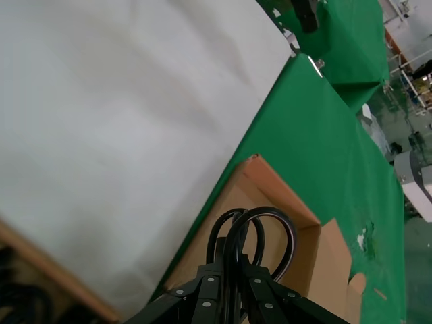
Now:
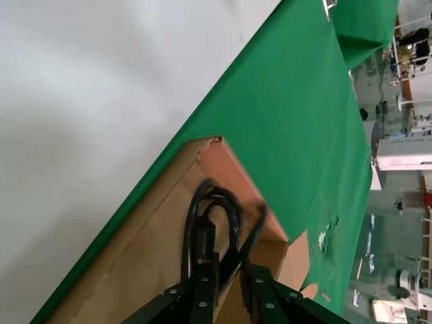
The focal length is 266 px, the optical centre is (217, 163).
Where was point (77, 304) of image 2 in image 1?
[200, 235]
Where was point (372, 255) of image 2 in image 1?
out of view
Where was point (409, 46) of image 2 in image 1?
[424, 78]
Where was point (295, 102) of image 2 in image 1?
[308, 135]
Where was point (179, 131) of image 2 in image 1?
[232, 157]
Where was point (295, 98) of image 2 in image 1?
[307, 132]
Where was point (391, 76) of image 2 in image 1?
[416, 108]
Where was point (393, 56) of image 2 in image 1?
[410, 90]
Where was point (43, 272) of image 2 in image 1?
[178, 228]
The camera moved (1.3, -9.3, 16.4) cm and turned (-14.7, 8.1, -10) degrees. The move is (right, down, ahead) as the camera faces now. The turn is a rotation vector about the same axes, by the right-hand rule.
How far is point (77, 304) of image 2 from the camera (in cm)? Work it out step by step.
Match in image 1: (200, 235)
Lens distortion: small
Corrected for the turn = (200, 235) rotated by (14.7, -8.1, 10) degrees = (157, 159)
Parallax in y = 159 - 304 = -145 px
Pixels from centre = 159 - 163 = -4 px
Depth = (focal length * move down - pixels from centre * move ahead) / parallax = (266 * (-9.3) - (-4) * 16.4) / (-145) = (-2473.8 - (-65.6)) / (-145) = -2408.2 / (-145) = 16.6 cm
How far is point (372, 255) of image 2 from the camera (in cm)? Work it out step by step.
Match in image 1: out of view, so can't triangulate
Depth by eye ~ 352.7 cm
